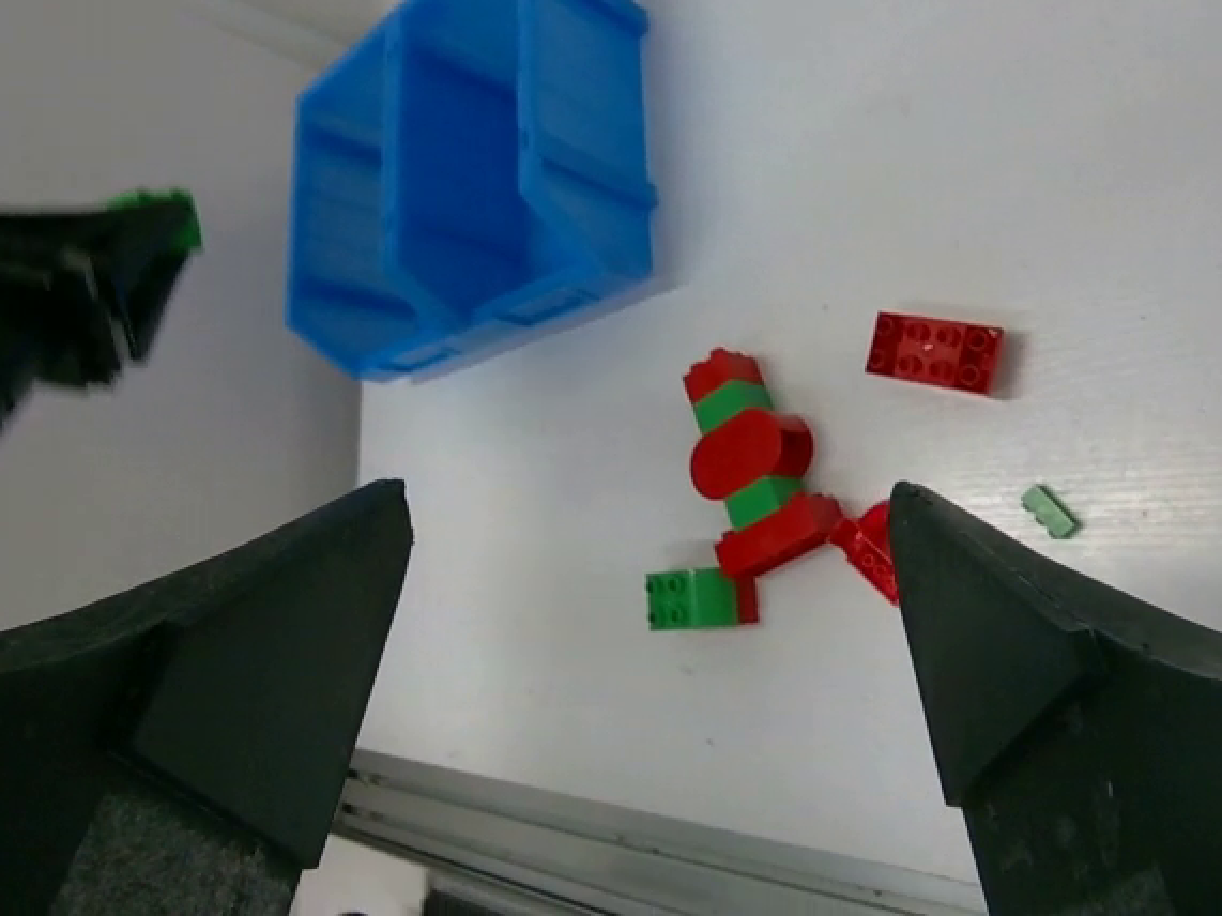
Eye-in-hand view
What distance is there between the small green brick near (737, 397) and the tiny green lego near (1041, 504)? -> approx. 16.1 centimetres
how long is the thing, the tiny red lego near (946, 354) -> approx. 6.1 centimetres
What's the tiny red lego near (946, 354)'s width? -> approx. 3.0 centimetres
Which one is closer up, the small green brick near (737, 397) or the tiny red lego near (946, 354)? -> the tiny red lego
